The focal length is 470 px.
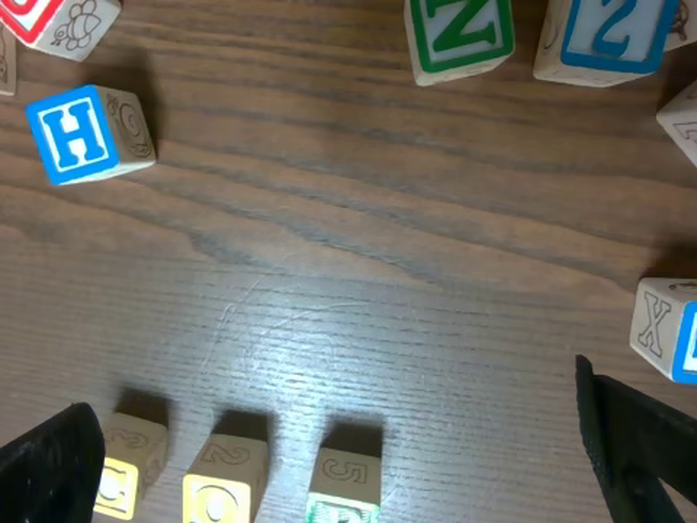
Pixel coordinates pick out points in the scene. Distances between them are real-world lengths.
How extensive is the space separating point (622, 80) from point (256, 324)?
16.6 cm

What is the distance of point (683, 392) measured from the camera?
20.0 centimetres

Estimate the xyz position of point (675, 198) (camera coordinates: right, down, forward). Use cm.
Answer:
(12.4, -2.4, 18.3)

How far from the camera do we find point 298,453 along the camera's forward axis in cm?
22.3

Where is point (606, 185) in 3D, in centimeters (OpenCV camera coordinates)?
(9.9, -2.9, 18.4)

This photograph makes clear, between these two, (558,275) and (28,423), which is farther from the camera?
(28,423)

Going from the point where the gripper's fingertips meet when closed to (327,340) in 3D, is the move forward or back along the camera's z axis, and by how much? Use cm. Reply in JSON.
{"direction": "forward", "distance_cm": 11.4}

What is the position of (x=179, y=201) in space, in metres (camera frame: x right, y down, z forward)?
(-0.073, -0.026, 0.200)

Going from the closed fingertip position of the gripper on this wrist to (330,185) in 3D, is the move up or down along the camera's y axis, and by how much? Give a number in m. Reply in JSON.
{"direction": "up", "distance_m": 0.066}

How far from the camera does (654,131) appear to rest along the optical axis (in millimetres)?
178

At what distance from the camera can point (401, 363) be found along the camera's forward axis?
208 millimetres

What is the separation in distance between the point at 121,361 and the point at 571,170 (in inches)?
8.44

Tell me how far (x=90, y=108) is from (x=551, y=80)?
16.7 cm

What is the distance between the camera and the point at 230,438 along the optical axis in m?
0.22

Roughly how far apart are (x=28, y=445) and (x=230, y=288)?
135 millimetres

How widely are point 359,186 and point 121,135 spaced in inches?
3.66

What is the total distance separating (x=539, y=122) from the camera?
0.18 meters

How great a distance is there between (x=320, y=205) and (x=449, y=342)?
0.263 ft

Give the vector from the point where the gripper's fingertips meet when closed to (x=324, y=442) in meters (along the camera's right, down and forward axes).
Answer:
(-0.007, 0.050, 0.126)

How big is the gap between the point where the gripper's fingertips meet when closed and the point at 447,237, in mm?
117

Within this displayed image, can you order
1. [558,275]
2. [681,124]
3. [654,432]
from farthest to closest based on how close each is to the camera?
1. [558,275]
2. [681,124]
3. [654,432]

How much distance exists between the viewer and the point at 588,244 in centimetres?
19.0

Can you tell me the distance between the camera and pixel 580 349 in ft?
0.66

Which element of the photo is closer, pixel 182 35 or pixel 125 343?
pixel 182 35

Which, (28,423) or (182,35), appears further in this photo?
(28,423)

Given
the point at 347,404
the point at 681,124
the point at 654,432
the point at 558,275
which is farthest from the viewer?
the point at 347,404

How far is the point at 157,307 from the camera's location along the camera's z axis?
212mm
